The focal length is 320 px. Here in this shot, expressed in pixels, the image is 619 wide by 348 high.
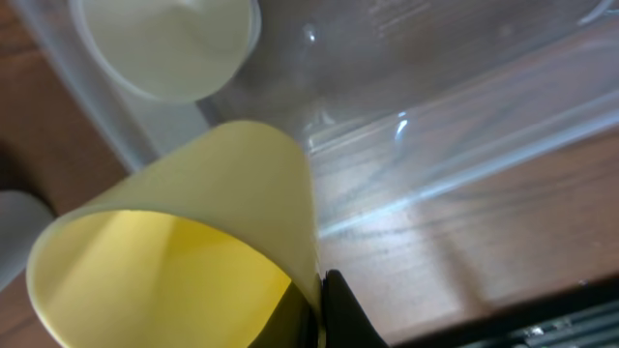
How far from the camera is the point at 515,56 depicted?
21.8 centimetres

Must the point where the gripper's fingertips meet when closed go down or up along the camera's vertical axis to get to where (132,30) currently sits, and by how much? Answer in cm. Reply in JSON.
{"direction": "up", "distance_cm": 10.4}

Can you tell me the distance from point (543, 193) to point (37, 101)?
40.8cm

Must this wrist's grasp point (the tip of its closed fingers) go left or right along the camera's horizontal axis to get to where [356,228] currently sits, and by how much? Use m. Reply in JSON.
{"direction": "right", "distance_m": 0.040}

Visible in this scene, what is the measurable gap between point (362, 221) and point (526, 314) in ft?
0.663

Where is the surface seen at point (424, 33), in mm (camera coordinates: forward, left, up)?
(213, -77, 97)

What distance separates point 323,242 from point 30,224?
0.259 meters

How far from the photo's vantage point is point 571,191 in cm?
25.9

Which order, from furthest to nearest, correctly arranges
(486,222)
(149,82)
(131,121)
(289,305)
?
(486,222) > (131,121) > (149,82) > (289,305)

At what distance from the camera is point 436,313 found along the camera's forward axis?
31.2 cm

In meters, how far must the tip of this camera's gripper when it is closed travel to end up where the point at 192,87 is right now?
0.122

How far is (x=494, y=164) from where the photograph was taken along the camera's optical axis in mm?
250

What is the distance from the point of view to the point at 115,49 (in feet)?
0.461

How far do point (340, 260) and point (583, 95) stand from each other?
0.228 meters

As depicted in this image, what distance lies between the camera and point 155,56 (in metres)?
0.158

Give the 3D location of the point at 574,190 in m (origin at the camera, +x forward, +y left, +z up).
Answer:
(0.258, -0.218, -0.013)

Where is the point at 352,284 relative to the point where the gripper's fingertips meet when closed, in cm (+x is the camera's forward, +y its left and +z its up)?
(20.4, -4.0, -7.1)

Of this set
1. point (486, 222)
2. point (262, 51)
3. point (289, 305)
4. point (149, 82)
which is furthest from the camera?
point (486, 222)

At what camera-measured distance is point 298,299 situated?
74mm

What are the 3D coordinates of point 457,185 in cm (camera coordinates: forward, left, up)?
(25.7, -12.0, -0.9)

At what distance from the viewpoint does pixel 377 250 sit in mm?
283

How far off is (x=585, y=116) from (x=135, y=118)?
34.1 cm

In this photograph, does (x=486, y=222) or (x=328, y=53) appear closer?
(x=328, y=53)

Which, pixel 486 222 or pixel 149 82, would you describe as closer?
pixel 149 82

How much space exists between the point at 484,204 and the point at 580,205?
3.24 inches

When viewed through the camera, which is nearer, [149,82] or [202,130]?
[149,82]

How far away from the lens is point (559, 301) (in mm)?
304
